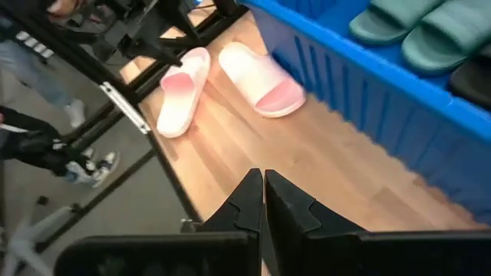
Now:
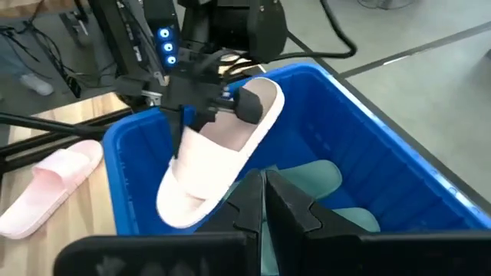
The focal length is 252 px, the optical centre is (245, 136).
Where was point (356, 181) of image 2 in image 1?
out of view
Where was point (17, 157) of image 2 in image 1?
[141, 88]
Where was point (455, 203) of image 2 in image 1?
out of view
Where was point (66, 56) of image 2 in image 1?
hidden
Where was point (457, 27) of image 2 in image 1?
out of view
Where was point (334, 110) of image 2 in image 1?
out of view
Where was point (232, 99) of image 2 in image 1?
out of view
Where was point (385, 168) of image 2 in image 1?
out of view
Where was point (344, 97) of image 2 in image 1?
out of view
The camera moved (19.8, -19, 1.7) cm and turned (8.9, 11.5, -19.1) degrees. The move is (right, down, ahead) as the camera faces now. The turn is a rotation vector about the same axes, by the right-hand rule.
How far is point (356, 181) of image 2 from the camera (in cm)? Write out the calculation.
Same point in image 1: out of view, so can't triangulate
Depth ≈ 50.9 cm
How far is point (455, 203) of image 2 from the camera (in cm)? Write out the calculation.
Same point in image 1: out of view, so can't triangulate
Depth ≈ 34.0 cm
